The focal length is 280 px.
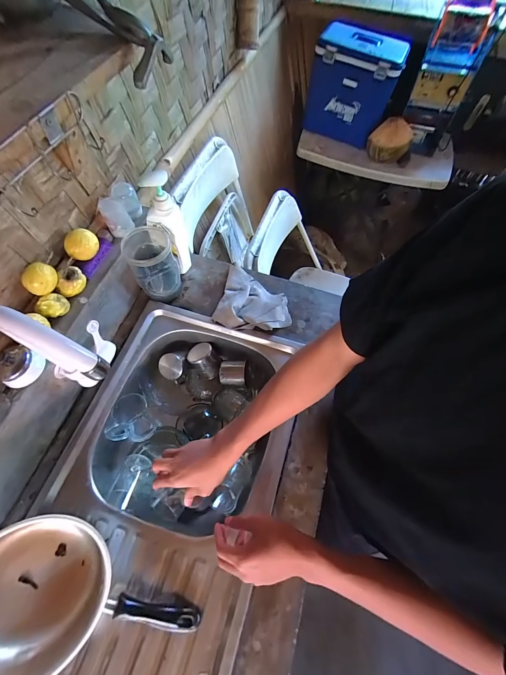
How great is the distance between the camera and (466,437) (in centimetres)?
23.3

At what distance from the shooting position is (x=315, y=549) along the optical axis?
38.0cm

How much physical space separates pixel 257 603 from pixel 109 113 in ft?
3.13

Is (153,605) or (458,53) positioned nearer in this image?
(153,605)

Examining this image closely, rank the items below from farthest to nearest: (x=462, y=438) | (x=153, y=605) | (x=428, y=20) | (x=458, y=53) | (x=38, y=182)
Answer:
(x=428, y=20)
(x=458, y=53)
(x=38, y=182)
(x=153, y=605)
(x=462, y=438)

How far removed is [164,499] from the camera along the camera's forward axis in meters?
0.53

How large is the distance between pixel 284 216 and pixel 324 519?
0.91 metres

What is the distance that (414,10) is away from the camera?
1268mm

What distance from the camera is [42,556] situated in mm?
443

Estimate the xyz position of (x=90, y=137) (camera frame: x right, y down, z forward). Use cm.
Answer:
(-32.3, -39.8, 56.5)

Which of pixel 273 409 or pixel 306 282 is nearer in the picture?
pixel 273 409

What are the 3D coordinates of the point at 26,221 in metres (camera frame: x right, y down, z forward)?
(-0.392, -0.201, 0.492)

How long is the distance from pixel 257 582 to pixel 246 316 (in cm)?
46.3

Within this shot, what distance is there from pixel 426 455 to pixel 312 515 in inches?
12.68

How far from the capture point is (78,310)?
1.804 feet

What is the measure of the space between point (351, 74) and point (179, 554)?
5.660 ft

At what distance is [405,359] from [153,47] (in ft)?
1.66

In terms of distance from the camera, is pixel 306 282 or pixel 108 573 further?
pixel 306 282

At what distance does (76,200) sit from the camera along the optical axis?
56.6 centimetres

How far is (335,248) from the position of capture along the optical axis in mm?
1826

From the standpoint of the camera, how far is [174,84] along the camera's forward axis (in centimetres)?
74.2

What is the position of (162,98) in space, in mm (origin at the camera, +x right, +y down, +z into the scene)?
(-234, -614, 730)

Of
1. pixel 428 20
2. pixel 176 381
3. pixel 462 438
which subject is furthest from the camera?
pixel 428 20
